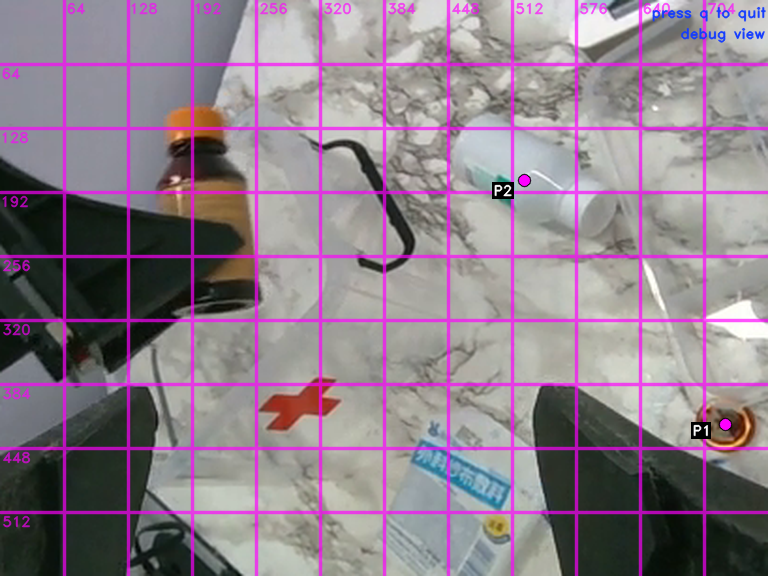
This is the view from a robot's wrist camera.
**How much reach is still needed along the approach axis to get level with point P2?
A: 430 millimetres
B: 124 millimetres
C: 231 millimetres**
C: 231 millimetres

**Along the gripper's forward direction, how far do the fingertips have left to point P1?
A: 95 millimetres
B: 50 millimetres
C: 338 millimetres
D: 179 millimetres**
A: 95 millimetres

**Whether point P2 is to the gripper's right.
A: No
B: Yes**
B: Yes

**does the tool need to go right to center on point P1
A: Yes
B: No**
A: Yes

